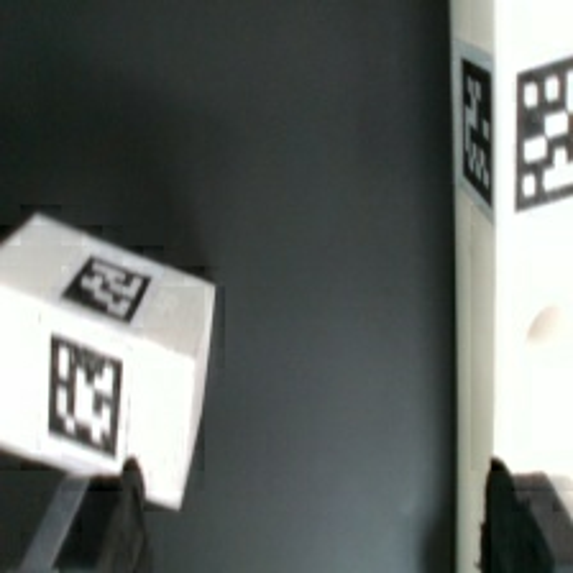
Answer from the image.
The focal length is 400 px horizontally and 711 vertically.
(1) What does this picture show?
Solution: A wrist-camera view shows a white block and a long white bar, both with black-and-white square markers, on a dark surface, with gripper fingers at the bottom edge.
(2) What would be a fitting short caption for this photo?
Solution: White tagged objects on dark surface
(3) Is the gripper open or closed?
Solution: The gripper is open.
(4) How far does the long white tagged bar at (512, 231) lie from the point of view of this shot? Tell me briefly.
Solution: About 0.104 meters from the camera.
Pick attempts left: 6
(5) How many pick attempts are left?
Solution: 6 pick attempts
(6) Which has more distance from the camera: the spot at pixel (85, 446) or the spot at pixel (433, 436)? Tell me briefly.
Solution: The spot at pixel (433, 436) is further.
